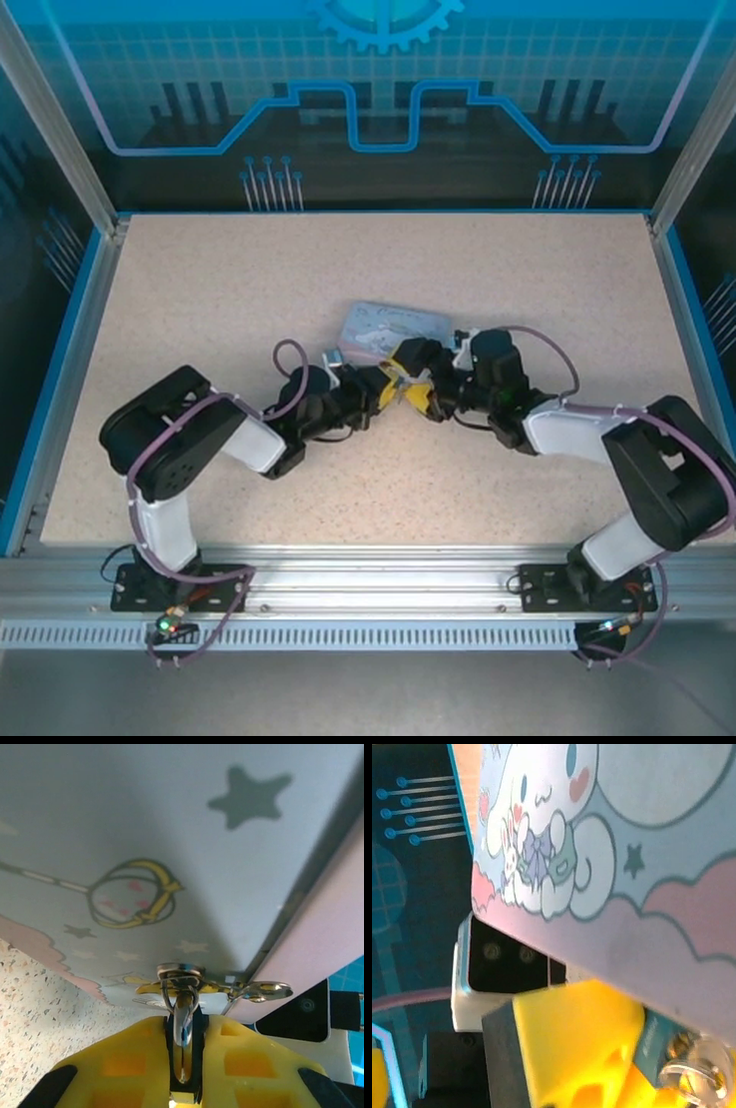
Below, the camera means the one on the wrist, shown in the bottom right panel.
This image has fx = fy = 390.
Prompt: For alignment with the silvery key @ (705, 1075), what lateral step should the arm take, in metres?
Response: It's 0.035 m to the right.

